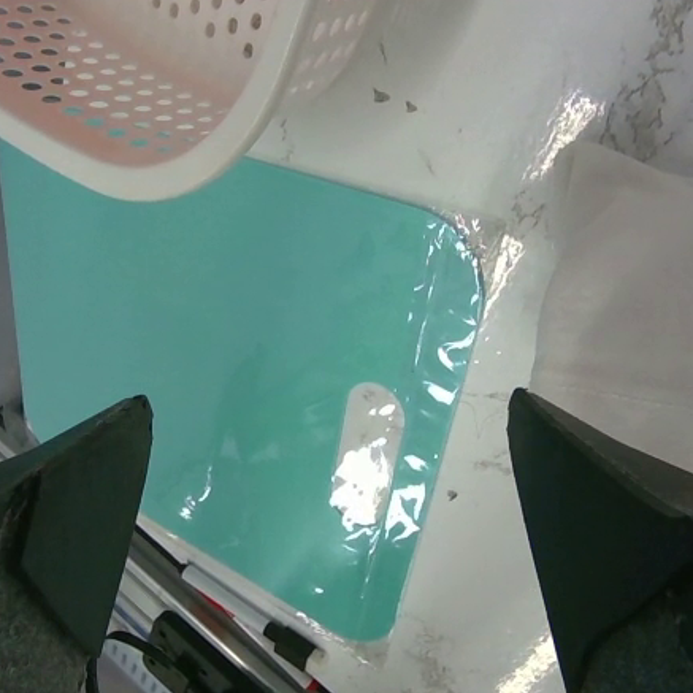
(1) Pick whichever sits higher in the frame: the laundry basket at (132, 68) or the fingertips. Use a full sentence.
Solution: The laundry basket at (132, 68) is higher in the frame.
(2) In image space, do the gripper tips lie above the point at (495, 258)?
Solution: No.
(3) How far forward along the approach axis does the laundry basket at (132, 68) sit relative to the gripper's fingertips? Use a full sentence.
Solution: The along-axis distance from the fingertips to the laundry basket at (132, 68) works out to 19 centimetres.
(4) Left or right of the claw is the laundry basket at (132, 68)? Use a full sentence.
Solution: The laundry basket at (132, 68) lies to the gripper's left.
